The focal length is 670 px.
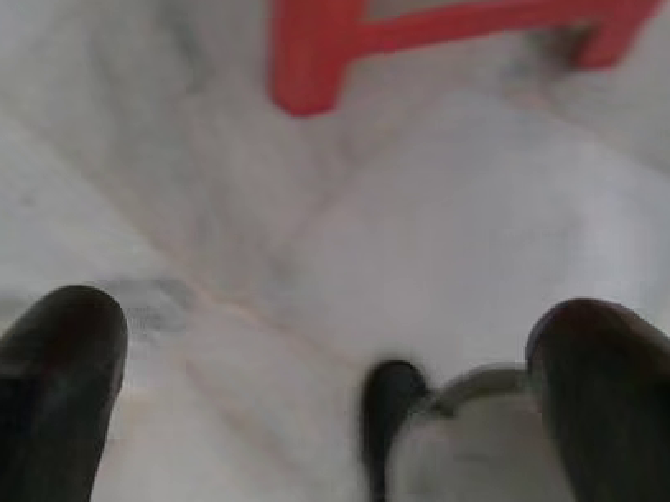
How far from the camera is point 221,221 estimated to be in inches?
24.71

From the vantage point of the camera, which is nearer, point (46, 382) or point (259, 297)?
point (46, 382)

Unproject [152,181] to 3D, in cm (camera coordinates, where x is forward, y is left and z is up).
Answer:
(63.1, 17.4, 6.6)

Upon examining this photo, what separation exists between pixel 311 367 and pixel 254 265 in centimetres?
10.9

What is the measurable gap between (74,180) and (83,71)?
0.350 ft

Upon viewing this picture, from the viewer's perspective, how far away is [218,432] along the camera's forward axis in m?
0.609

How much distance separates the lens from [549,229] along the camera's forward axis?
2.101ft

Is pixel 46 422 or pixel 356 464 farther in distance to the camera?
pixel 356 464

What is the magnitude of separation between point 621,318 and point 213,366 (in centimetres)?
55.1

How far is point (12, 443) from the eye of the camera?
60mm

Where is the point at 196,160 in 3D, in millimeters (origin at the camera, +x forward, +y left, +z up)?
(633, 132, 86)

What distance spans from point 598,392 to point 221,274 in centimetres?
55.7

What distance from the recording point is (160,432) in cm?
60.8

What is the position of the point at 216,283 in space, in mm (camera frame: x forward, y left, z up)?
(622, 112, -31)

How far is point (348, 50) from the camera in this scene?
0.527 meters

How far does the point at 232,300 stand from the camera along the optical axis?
621 mm

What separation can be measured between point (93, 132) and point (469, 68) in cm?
36.2

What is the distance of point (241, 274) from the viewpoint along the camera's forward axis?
2.046 ft

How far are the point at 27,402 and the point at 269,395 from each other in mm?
562

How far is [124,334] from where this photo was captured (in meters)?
0.102

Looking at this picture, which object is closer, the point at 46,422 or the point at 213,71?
the point at 46,422
